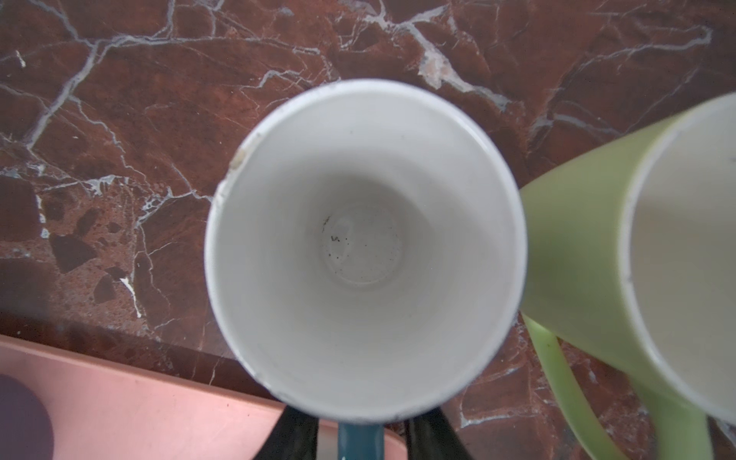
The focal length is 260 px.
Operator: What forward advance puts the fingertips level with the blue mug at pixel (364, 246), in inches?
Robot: 3.0
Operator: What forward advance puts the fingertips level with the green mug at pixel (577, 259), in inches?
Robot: 0.2
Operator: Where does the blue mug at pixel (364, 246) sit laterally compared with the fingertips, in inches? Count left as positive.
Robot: -0.2
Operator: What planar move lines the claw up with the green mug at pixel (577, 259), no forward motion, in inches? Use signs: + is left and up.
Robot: (-2.7, 1.8)
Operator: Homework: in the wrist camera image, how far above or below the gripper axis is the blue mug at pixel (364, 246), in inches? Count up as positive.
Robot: 0.3
